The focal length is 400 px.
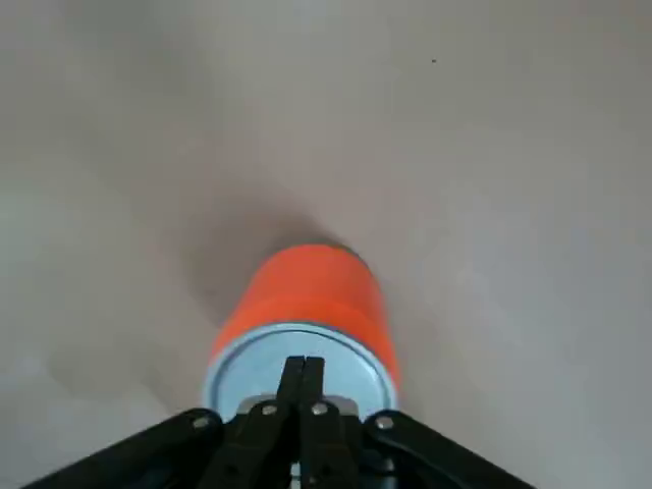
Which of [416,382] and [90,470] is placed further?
[416,382]

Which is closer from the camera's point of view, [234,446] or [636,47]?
[234,446]

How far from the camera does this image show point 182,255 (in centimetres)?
51.3

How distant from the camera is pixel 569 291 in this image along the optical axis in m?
0.51

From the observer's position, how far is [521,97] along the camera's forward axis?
0.45 meters

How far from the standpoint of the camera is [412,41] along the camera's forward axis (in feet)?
1.42

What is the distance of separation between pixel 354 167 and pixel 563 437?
1.641ft

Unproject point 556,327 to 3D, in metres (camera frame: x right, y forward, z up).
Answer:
(0.308, 0.527, -0.104)

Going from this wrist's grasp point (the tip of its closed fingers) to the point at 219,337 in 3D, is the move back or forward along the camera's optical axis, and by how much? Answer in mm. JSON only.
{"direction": "forward", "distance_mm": 179}

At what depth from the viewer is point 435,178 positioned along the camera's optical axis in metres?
0.48

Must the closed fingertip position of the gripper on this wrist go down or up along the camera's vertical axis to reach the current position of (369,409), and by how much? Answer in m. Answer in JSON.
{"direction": "down", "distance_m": 0.075}

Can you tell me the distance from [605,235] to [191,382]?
588 millimetres

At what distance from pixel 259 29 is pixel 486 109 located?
272 millimetres

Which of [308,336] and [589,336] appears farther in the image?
[589,336]

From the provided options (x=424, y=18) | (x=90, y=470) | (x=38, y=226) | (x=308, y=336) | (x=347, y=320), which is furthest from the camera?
(x=38, y=226)

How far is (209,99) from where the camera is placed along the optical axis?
1.500 ft

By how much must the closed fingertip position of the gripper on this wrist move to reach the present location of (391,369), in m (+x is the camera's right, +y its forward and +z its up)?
(0.059, 0.156, -0.043)

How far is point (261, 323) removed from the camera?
1.009ft

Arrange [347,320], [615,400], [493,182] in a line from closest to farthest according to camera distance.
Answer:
1. [347,320]
2. [493,182]
3. [615,400]

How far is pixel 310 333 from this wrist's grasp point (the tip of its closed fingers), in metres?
0.14

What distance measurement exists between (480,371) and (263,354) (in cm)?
36.7

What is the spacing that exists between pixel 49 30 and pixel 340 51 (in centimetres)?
32.7

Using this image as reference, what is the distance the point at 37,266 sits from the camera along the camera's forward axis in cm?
52.3

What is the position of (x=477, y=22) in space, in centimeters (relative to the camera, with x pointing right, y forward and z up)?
(16.3, 42.6, 24.7)

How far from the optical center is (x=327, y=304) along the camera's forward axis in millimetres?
334

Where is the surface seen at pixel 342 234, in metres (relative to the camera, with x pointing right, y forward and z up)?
(0.019, 0.500, 0.019)

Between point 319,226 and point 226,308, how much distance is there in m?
0.17
